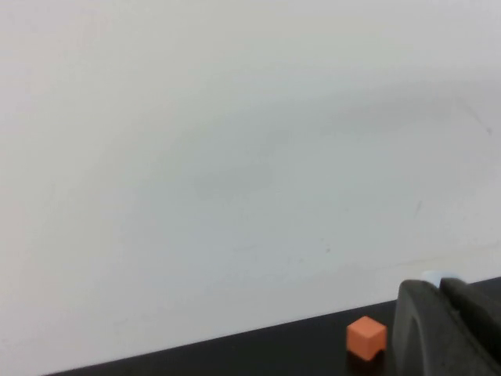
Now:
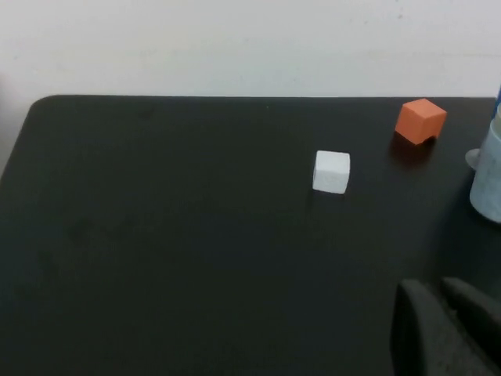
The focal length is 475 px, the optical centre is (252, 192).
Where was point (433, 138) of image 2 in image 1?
[381, 351]
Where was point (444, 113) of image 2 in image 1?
[384, 327]
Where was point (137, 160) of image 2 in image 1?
out of view
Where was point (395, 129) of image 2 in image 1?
[347, 349]
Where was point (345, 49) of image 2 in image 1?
[289, 283]
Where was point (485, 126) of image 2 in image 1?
hidden
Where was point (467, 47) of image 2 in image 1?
[388, 260]
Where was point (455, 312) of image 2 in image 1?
on the gripper
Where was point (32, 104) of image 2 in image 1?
out of view
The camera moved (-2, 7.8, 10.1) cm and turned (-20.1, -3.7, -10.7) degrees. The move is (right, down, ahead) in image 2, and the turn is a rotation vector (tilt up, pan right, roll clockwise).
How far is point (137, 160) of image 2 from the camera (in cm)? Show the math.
Same point in image 1: out of view, so can't triangulate
Estimated depth ~ 49.4 cm
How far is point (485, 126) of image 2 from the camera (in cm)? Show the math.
Same point in image 1: hidden, so can't triangulate
Estimated depth ~ 60.9 cm
